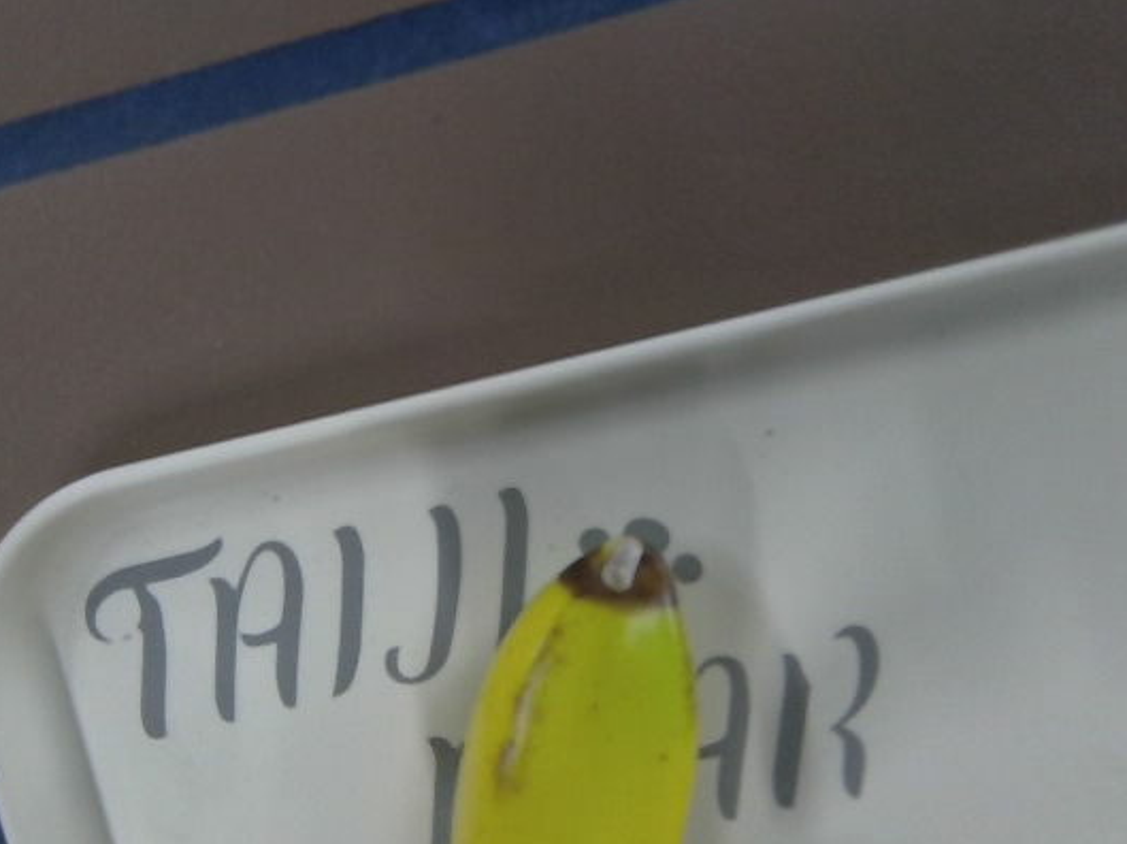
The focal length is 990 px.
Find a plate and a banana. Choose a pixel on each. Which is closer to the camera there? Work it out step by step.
Plate: at (231, 644), depth ≈ 17.0 cm
Banana: at (580, 747), depth ≈ 14.0 cm
Depths: 14.0 < 17.0
Answer: banana
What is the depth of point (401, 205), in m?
0.163
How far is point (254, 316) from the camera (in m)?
0.166
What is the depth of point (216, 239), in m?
0.165
